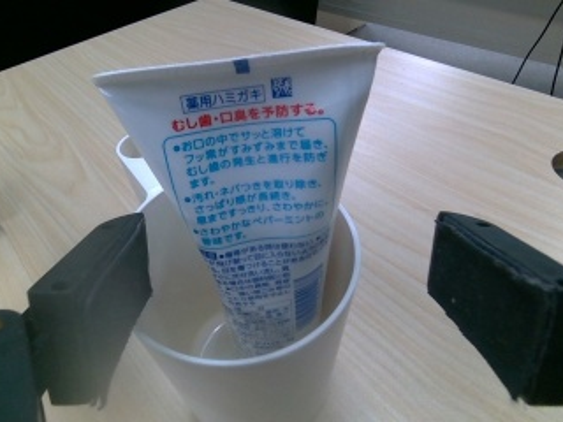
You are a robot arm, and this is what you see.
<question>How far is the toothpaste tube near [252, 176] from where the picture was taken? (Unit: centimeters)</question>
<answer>Approx. 9.2 centimeters.</answer>
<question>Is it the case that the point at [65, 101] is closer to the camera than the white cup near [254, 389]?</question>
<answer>No.</answer>
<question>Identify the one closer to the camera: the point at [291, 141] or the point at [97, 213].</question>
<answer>The point at [291, 141].</answer>
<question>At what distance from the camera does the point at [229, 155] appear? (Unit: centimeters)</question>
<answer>Approx. 8.9 centimeters.</answer>
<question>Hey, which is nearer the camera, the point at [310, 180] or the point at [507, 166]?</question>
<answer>The point at [310, 180].</answer>
